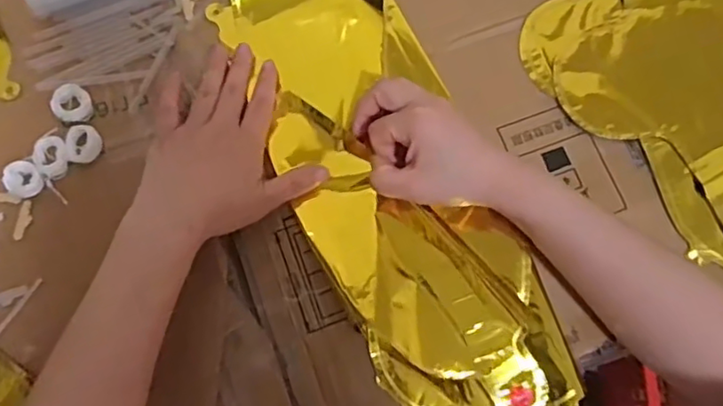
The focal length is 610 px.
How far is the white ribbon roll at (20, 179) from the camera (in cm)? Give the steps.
Opposite edges: (0, 180), (45, 180)
Actual span ≈ 3.1 cm
Apparent span = 45 - 0 = 45 px
Distance from the camera = focal length * actual span / apparent span = 610 * 3.1 / 45 = 42.0 cm
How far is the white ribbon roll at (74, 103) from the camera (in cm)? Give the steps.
Opposite edges: (49, 103), (92, 103)
Actual span ≈ 3.2 cm
Apparent span = 92 - 49 = 43 px
Distance from the camera = focal length * actual span / apparent span = 610 * 3.2 / 43 = 45.4 cm
